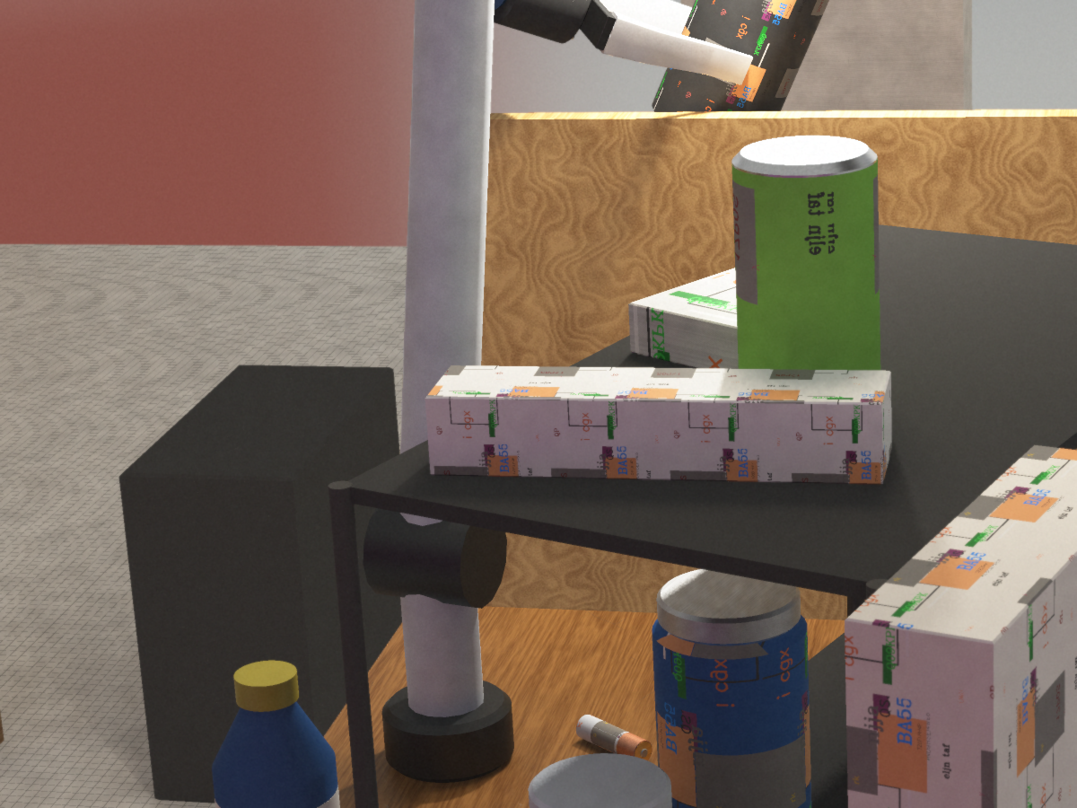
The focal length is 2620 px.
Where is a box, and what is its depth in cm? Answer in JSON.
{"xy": [661, 424], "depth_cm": 113.5}
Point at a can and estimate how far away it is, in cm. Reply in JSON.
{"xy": [807, 254], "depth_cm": 117.5}
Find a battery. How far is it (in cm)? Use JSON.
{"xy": [612, 738], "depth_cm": 148.3}
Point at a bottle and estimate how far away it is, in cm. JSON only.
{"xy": [273, 747], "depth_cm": 123.8}
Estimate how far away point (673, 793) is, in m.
1.352
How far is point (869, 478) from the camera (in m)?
1.124
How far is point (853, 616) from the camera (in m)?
0.923
